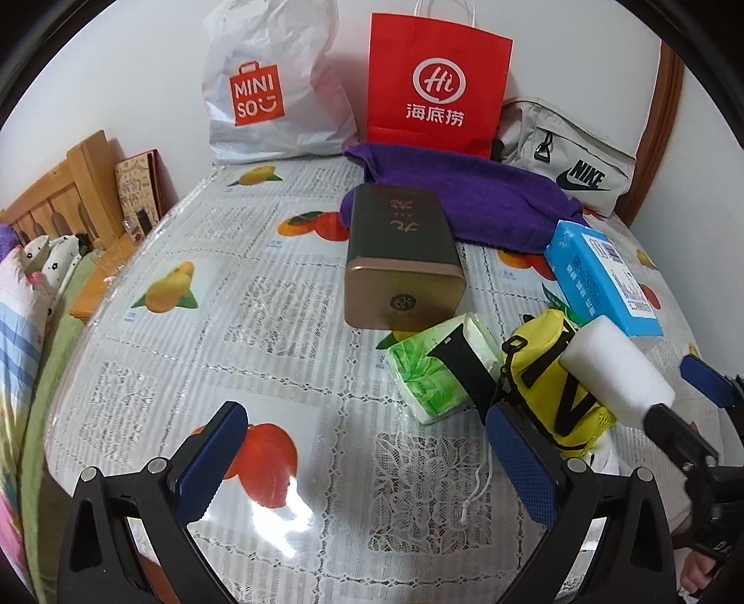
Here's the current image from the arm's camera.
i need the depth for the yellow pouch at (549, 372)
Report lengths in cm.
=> 16.9 centimeters
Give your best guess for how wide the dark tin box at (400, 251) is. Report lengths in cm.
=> 7.6 centimeters
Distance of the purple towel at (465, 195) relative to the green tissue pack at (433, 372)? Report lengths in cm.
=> 30.2 centimeters
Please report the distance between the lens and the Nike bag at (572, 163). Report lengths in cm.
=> 36.7 centimeters
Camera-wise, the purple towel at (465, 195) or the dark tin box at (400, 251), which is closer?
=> The dark tin box
